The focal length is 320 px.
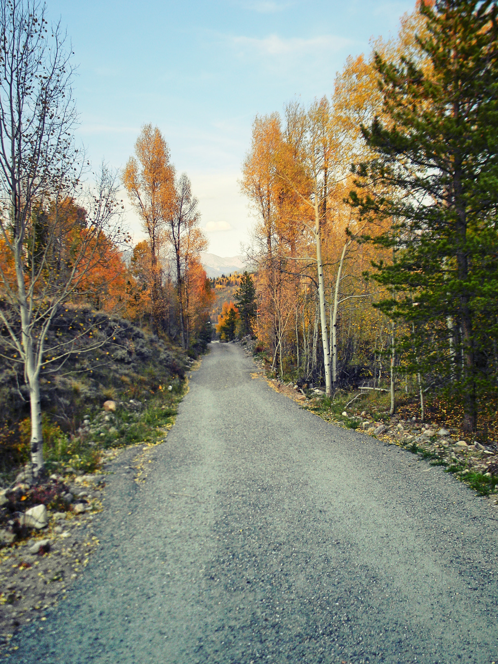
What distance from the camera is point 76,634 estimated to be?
302 cm

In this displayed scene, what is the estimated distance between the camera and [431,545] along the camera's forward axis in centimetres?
416

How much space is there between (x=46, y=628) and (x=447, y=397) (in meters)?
7.25

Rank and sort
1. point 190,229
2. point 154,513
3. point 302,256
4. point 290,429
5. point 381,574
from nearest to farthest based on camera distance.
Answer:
1. point 381,574
2. point 154,513
3. point 290,429
4. point 302,256
5. point 190,229

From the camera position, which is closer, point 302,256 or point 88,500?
point 88,500

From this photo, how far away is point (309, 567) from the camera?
12.8 feet

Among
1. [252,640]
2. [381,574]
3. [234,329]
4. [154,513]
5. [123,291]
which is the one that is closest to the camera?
[252,640]

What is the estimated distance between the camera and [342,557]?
13.2ft

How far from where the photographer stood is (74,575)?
3779 mm

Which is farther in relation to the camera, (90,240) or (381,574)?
(90,240)

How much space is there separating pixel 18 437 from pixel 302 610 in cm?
610

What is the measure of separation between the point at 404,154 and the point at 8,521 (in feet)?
31.7

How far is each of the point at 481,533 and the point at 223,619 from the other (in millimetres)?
3553

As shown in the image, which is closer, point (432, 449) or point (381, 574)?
point (381, 574)

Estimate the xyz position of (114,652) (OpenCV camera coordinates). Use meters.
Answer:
(-1.20, 2.85, 2.84)

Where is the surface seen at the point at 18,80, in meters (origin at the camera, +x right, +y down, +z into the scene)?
(-3.46, -3.78, 4.81)

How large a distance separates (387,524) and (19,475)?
5.94 metres

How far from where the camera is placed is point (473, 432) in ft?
22.6

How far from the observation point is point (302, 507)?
520cm

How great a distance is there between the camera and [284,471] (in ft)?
21.5

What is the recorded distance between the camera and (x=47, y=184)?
5359 millimetres

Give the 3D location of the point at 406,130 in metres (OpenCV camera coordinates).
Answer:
(3.42, -4.38, 6.94)

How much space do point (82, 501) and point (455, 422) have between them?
8231mm
